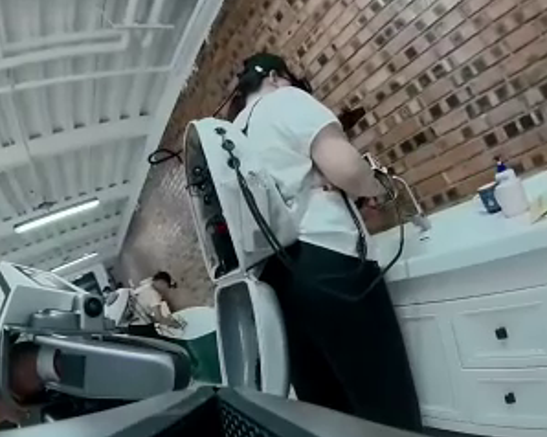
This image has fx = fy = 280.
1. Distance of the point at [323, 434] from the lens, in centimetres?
Approximately 6.6 cm.
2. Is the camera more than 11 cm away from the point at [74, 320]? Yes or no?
yes
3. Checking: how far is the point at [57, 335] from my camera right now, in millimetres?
125 mm, roughly.
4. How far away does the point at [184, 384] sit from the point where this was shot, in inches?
4.9 in, roughly.
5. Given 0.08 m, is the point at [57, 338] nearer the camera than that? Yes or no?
no
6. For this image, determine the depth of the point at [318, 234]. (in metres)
About 0.750 m from the camera.
